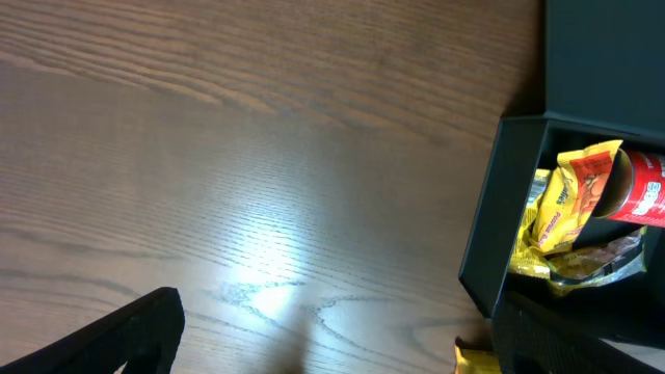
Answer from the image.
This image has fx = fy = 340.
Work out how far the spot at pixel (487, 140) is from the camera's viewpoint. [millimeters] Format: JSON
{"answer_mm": 350}
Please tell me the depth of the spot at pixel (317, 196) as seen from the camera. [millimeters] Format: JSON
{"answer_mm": 369}
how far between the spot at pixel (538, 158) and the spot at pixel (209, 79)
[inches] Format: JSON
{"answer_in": 12.5}
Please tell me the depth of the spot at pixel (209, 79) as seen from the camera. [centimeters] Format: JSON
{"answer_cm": 35.1}
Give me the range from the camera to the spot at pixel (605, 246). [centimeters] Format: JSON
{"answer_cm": 34.7}
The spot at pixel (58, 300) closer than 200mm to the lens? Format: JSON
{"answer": false}
